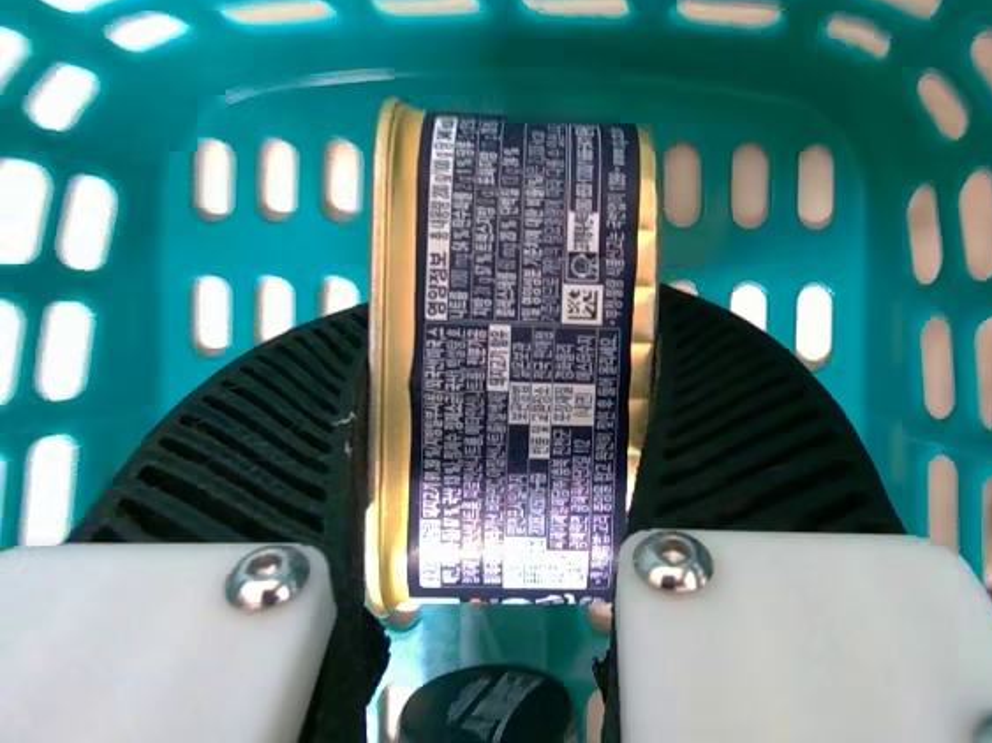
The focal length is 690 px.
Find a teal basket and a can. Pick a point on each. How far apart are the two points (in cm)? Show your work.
Teal basket: at (855, 74), depth ≈ 17.1 cm
Can: at (515, 284), depth ≈ 11.5 cm
Gap across the image ≈ 9.8 cm
Depth gap = 17.1 - 11.5 = 5.6 cm
Straight-line distance = sqrt(gap across the image^2 + depth gap^2) = sqrt(9.8^2 + 5.6^2) = 11.3 cm
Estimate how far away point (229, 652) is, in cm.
6.1
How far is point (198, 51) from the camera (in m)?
0.169
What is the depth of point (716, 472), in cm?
8.9
